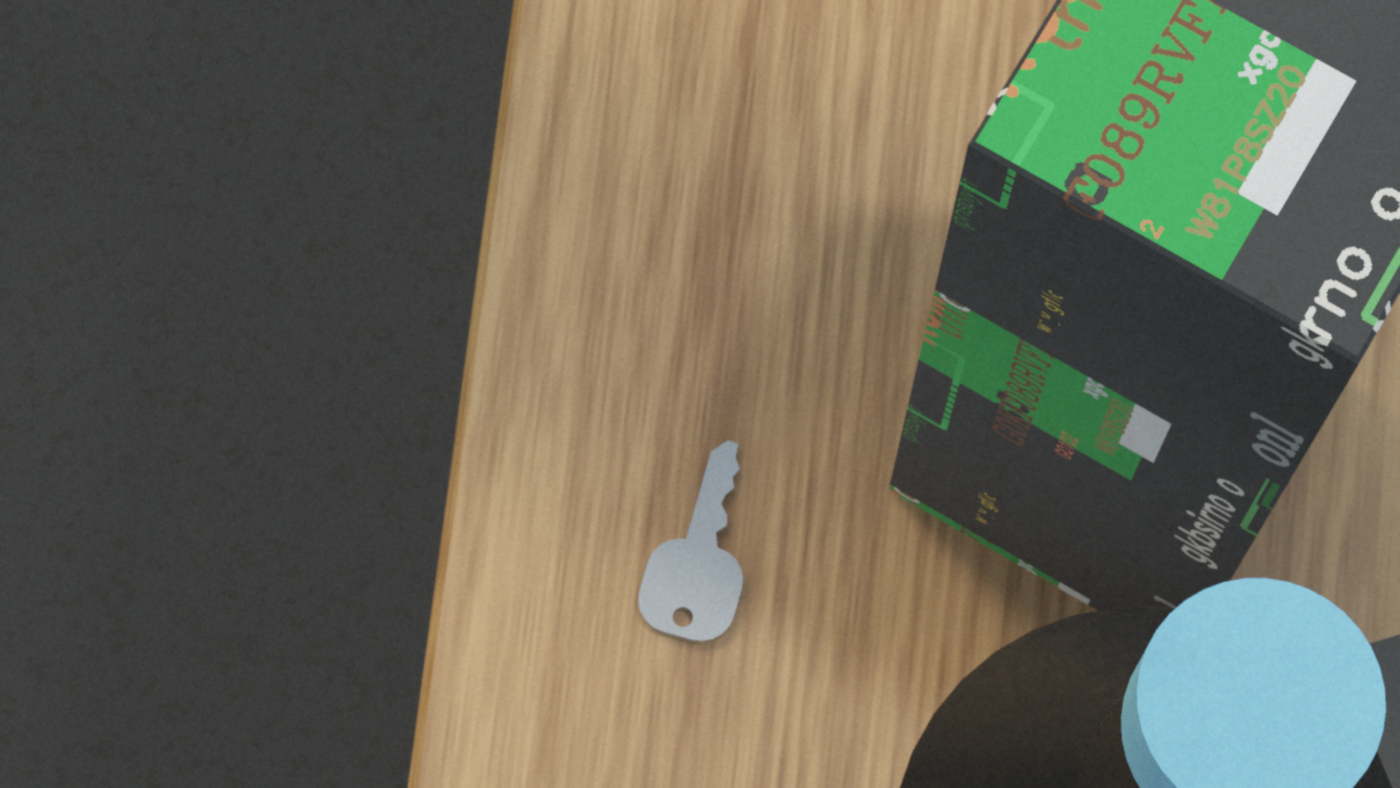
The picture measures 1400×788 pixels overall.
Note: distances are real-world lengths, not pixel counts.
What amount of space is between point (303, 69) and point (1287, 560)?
764mm

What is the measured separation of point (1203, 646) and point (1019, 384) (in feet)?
0.692

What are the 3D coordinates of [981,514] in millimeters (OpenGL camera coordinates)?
(54, -23, -797)

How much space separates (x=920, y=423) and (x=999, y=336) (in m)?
0.073

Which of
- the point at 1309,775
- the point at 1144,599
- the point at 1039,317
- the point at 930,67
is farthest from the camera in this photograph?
the point at 930,67

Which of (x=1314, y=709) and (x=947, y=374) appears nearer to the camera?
(x=1314, y=709)

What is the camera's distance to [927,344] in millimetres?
720

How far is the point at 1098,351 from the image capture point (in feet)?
2.207

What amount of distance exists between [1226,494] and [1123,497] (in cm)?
3.7

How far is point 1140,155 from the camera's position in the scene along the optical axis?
2.035 ft

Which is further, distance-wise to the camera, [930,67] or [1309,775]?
[930,67]

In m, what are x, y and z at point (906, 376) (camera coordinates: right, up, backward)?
(0.041, 0.003, -0.825)

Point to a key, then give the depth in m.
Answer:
(697, 565), 0.811 m

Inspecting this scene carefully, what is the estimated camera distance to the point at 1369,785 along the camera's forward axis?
0.600 meters

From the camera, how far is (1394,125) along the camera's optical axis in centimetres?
62.2

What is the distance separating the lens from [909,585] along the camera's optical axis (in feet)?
2.669

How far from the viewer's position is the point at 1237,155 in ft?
2.036

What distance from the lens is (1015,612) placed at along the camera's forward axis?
2.665 ft
